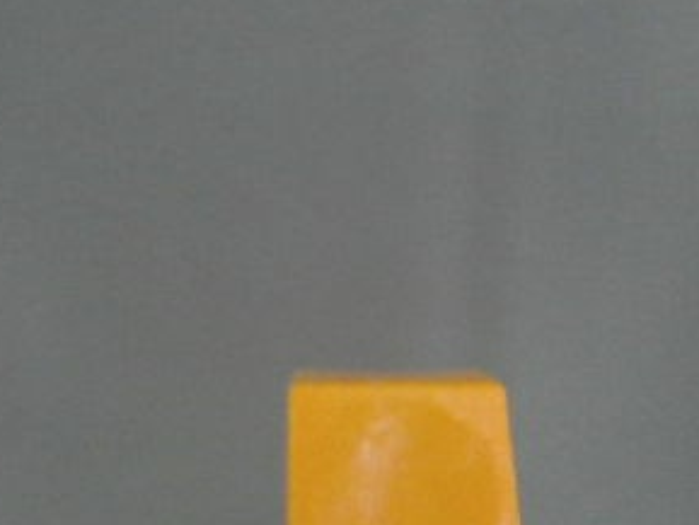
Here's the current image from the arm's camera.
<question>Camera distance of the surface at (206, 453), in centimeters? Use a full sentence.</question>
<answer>The surface at (206, 453) sits 28.5 centimeters from the camera.</answer>
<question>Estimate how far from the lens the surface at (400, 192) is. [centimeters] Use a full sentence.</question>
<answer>The distance from the camera to the surface at (400, 192) is 27.9 centimeters.</answer>
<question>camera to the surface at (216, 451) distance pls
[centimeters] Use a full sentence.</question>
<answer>The surface at (216, 451) sits 28.5 centimeters from the camera.</answer>
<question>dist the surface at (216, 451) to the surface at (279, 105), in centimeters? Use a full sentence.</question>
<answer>The surface at (216, 451) and the surface at (279, 105) sit about 8.9 centimeters from each other.</answer>
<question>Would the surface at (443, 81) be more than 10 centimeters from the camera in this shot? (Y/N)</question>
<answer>Y</answer>
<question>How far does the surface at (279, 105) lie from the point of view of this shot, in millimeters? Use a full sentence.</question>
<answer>In camera coordinates, the surface at (279, 105) has a depth of 279 millimeters.</answer>
